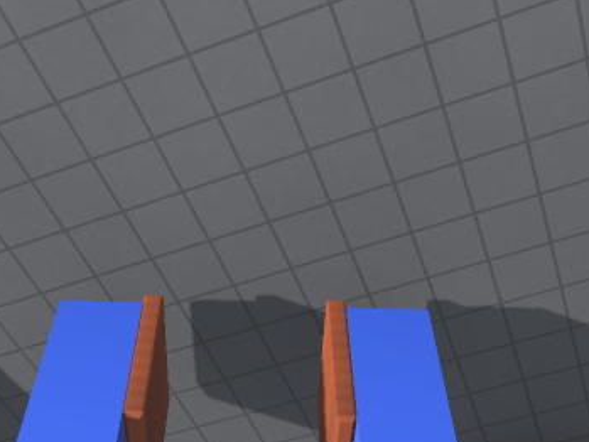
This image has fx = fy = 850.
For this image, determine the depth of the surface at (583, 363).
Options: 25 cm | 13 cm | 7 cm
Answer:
13 cm
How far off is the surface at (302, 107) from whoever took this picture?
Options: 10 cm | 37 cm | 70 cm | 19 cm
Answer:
10 cm
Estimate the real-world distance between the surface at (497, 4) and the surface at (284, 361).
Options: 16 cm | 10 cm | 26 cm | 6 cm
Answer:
6 cm
